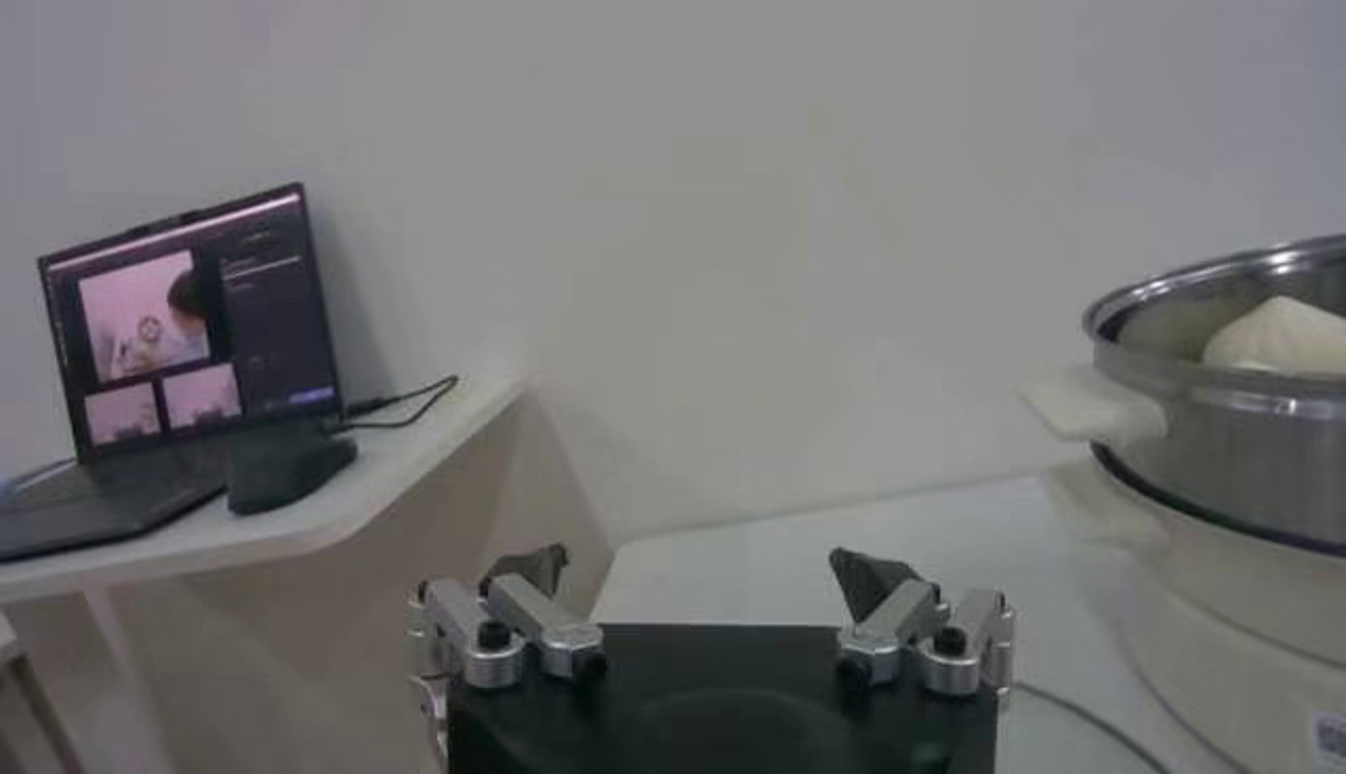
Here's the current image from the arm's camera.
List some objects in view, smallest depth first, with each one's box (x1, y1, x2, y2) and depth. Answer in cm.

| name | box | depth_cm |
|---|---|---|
| electric steamer pot | [1024, 236, 1346, 665] | 29.6 |
| black computer mouse | [227, 433, 358, 515] | 49.7 |
| black laptop | [0, 183, 341, 562] | 75.9 |

